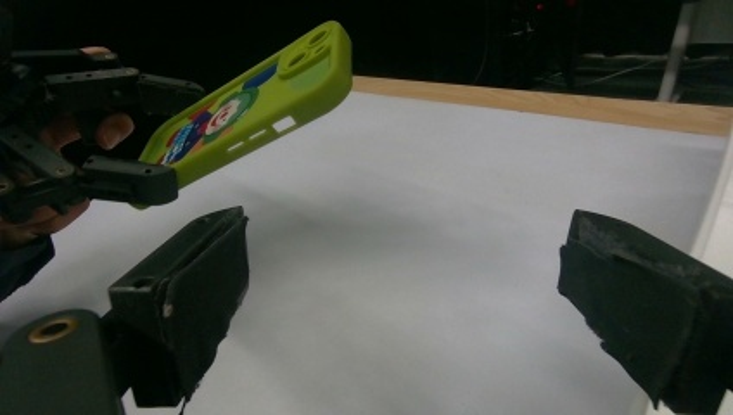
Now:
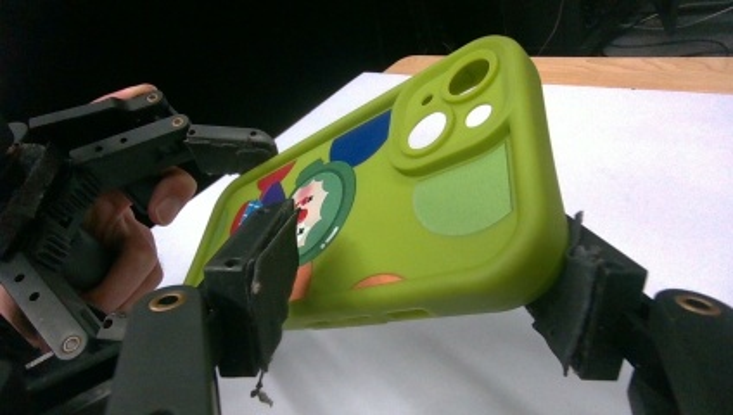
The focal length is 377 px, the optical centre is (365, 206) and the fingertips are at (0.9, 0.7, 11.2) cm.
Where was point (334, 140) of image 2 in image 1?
[246, 81]
